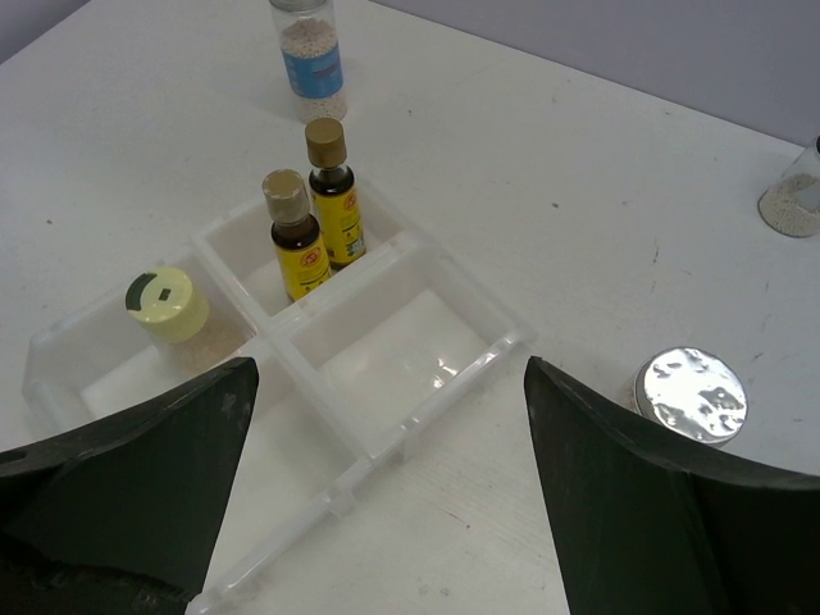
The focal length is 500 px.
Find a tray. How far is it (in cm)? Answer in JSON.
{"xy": [363, 359], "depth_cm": 44.3}
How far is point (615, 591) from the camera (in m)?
0.09
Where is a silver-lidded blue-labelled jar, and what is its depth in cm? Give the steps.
Location: (305, 22)
Endpoints: (284, 63), (339, 54)
Span in the image = sqrt((339 - 284)^2 + (63 - 54)^2) = 56 px
True span ≈ 5.7 cm
Distance from the camera = focal length * true span / span in the image = 500 * 5.7 / 56 = 50.9 cm
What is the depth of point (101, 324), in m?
0.39
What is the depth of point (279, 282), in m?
0.48
